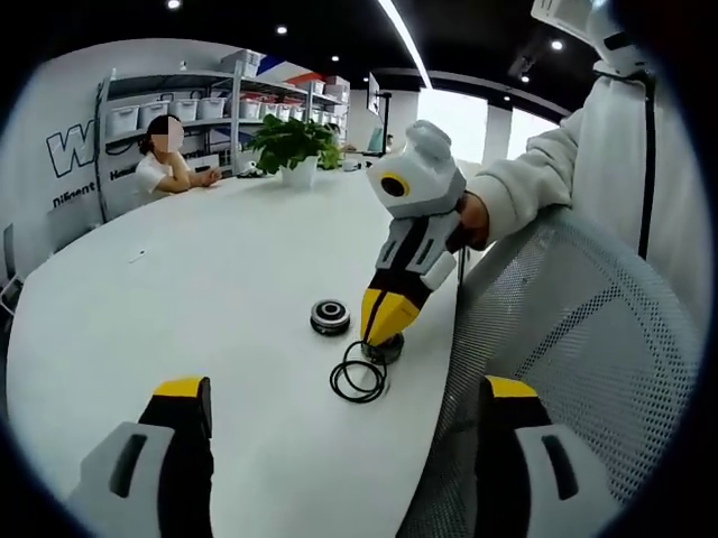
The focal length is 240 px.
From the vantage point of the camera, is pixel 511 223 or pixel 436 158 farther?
pixel 511 223

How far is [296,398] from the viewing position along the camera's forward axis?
0.178 meters

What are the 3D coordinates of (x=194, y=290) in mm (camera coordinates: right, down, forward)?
(-229, 25, 285)

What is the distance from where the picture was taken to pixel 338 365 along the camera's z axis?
0.210 metres

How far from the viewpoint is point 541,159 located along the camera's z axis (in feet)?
0.736

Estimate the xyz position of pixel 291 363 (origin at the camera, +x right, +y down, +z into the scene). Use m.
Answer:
(-0.060, 0.086, 0.209)

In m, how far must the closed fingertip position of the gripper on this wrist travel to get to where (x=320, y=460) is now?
0.085

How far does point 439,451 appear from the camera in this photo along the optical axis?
0.157 meters

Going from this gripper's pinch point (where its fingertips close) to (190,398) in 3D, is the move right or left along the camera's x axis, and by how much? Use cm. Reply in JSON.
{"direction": "left", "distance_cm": 7.1}

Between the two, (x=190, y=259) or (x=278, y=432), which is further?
(x=190, y=259)

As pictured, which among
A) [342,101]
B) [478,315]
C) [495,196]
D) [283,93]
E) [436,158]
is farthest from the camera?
[342,101]

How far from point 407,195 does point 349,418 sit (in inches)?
7.66

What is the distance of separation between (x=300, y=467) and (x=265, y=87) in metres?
3.598

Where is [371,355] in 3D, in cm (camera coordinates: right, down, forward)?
(1.7, 7.8, 21.6)

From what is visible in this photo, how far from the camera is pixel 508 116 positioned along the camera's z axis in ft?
12.109

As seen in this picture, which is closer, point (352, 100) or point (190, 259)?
point (190, 259)

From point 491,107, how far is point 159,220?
6.205 meters

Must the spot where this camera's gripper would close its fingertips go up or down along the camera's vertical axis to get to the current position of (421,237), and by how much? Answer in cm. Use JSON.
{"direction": "up", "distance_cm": 9.4}

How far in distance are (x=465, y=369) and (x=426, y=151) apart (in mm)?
224

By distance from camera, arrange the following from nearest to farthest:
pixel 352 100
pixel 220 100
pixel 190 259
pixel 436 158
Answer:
1. pixel 436 158
2. pixel 190 259
3. pixel 220 100
4. pixel 352 100

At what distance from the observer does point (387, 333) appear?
0.186 metres

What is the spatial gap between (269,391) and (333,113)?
190.69 inches

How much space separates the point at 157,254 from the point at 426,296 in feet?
1.640

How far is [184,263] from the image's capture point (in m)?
0.343

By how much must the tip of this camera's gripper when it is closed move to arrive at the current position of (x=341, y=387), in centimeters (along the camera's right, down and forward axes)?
(-1.4, 4.2, 7.7)

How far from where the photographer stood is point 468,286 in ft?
1.100

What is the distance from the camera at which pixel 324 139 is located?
77.1 centimetres
